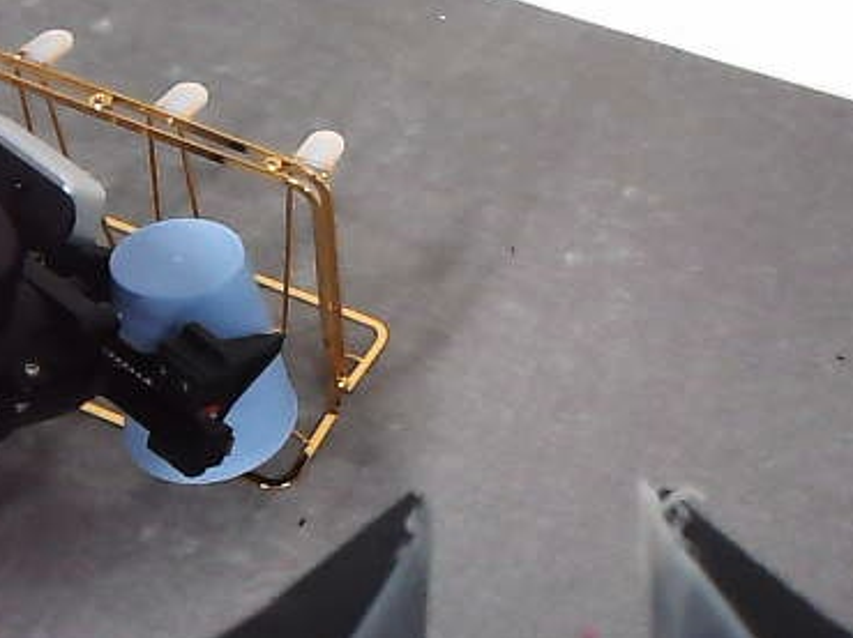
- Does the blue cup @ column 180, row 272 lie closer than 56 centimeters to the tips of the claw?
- yes
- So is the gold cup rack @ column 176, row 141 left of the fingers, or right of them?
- left
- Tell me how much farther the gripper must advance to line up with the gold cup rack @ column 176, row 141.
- 34.5 centimeters
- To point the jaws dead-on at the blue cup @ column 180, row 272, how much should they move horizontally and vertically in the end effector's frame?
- left: 15.4 centimeters, then down: 6.6 centimeters
